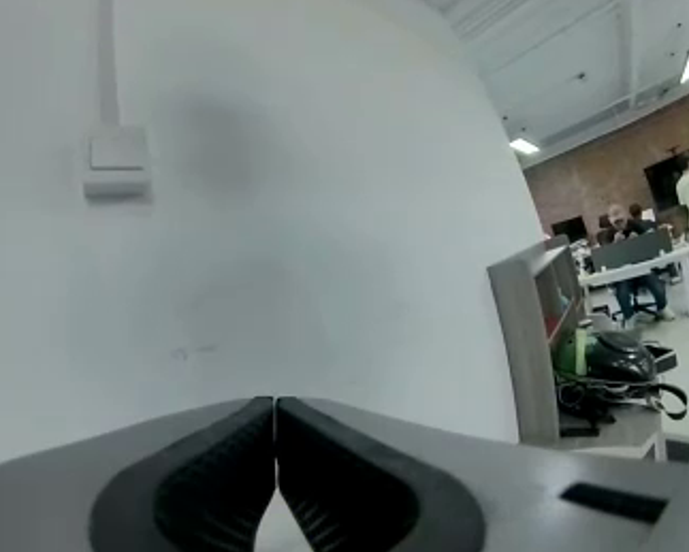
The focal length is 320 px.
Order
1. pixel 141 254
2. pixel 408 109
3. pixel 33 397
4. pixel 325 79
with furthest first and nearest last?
pixel 408 109
pixel 325 79
pixel 141 254
pixel 33 397

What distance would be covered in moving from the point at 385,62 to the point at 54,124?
0.954 metres

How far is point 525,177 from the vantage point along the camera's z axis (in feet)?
15.704

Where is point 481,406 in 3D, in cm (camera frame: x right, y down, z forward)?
(37.9, 35.4, 86.0)

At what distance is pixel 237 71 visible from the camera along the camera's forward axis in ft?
1.684

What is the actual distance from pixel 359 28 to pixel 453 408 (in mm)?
1128

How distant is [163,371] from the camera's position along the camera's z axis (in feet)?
1.147

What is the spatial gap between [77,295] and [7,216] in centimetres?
13.2

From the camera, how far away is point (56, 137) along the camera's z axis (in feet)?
0.946

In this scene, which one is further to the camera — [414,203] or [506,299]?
[506,299]

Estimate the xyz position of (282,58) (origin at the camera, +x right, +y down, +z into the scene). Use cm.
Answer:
(-11.8, -47.8, 60.5)

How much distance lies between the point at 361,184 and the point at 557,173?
5.140m

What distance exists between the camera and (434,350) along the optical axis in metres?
0.744

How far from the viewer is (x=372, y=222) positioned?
67.9 cm

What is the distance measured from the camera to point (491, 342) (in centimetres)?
96.4

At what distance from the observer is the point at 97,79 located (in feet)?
1.085

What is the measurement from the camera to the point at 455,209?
3.176 ft

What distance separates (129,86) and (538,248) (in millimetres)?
1621

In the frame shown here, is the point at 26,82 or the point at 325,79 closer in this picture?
the point at 26,82

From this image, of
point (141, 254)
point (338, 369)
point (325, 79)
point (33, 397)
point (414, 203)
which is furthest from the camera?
point (414, 203)

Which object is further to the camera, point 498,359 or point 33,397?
point 498,359

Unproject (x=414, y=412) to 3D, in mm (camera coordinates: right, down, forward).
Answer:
(151, 281, 659)

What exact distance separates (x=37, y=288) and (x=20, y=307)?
0.098ft
